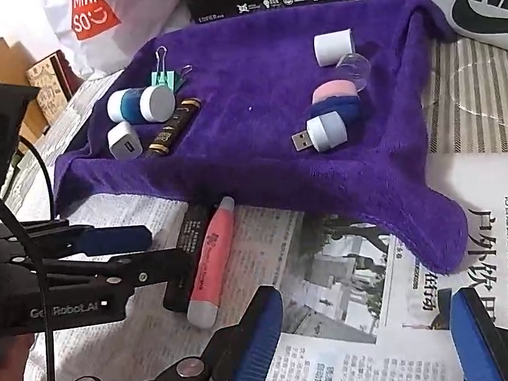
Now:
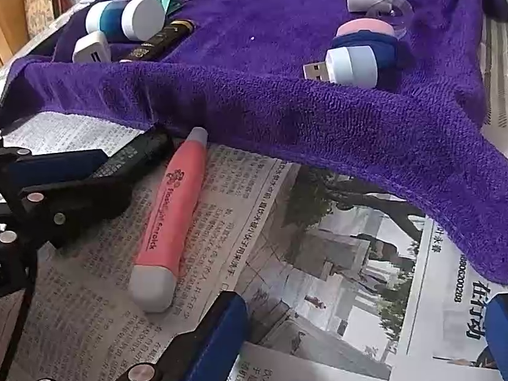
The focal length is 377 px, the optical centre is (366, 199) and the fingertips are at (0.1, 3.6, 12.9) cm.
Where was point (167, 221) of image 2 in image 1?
[209, 269]
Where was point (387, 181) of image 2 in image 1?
[362, 215]
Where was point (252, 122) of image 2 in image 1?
[264, 188]
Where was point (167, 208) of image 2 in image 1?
[208, 260]
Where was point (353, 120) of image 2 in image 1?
[329, 181]
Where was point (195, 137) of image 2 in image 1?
[225, 205]
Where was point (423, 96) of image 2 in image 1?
[370, 162]
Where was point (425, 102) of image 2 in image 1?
[371, 166]
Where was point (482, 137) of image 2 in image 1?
[419, 178]
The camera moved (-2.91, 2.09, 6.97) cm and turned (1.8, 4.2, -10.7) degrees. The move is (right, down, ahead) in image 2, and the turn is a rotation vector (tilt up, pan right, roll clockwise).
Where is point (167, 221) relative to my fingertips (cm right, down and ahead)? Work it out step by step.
Match in image 1: (209, 269)
Lens distortion: too large to triangulate
Depth ≈ 12.9 cm
Right of the camera ≈ -7.6 cm
Down from the camera ≈ 0.8 cm
Offset = (right, down, depth) - fingertips = (-7.6, 0.8, 12.9) - (0.1, 3.6, 12.9) = (-7.7, -2.8, 0.0) cm
Would closing now pinch that exact spot? no
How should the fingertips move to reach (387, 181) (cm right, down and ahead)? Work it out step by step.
Match in image 1: (362, 215)
Lens distortion: small
With the camera's turn undone = (362, 215) rotated by (-1.8, -4.2, 10.7) degrees = (330, 223)
Disparity in x = 330 - 387 = -57 px
Pixels from centre = 330 - 366 = -36 px
Depth = (focal length · move right - pixels from centre · move ahead) / disparity = (377 · (-2.91) - (-36) · 6.97) / (-57) = (-1097.07 - (-250.92)) / (-57) = -846.15 / (-57) = 14.8 cm
Right of the camera = (x - centre x) · depth / focal length = (387 - 366) · 14.8 / 377 = 0.8 cm
Down from the camera = (y - centre y) · depth / focal length = (181 - 199) · 14.8 / 377 = -0.7 cm
Offset = (right, down, depth) - fingertips = (0.8, -0.7, 14.8) - (0.1, 3.6, 12.9) = (0.7, -4.3, 1.9) cm
Would closing now pinch that exact spot? no
